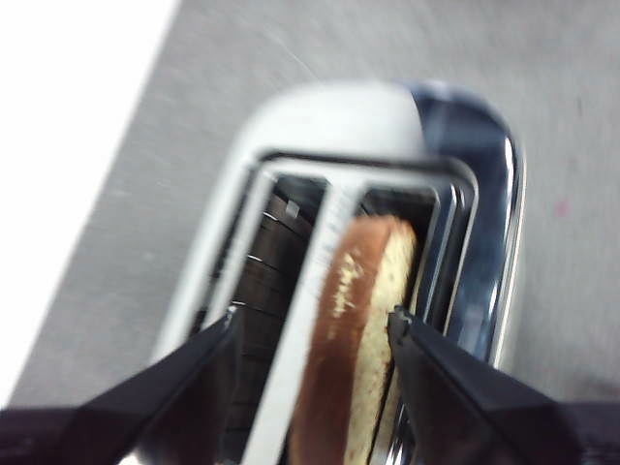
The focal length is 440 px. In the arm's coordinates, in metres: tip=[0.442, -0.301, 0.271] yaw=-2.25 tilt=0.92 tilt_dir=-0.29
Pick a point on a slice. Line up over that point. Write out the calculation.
Slice: pixel (354, 329)
Spot straight below the gripper: (348, 338)
Gap right in the image ~ 0.002 m
Gap up in the image ~ 0.003 m
Image right, in the arm's axes = (cos(yaw), sin(yaw)) = (cos(-2.25), sin(-2.25)) = (-0.628, -0.778)
Image up, in the arm's axes = (-sin(yaw), cos(yaw)) = (0.778, -0.628)
Move = gap right * image right + gap up * image up = 0.002 * (-0.628, -0.778) + 0.003 * (0.778, -0.628) = (0.001, -0.003) m
Goal = tip + move = (0.442, -0.301) + (0.001, -0.003) = (0.443, -0.304) m
Distance to move = sqrt(0.001**2 + (-0.003)**2) = 0.003 m
Already lined up (within 0.02 m)? 0.003 < 0.02, so yes
